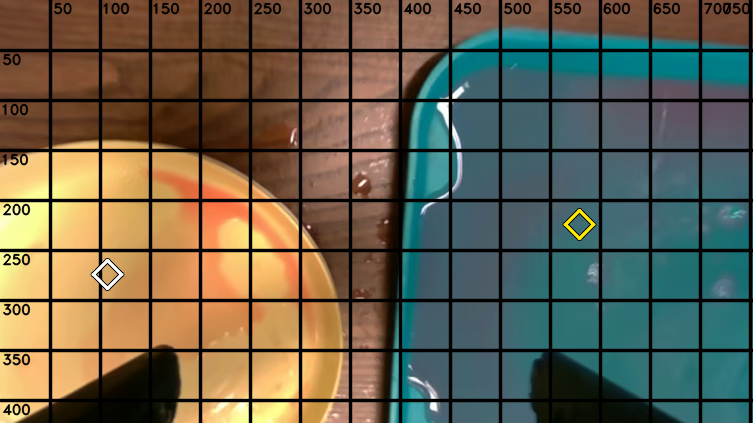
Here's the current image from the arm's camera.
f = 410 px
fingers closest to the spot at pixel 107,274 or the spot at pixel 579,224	spot at pixel 107,274
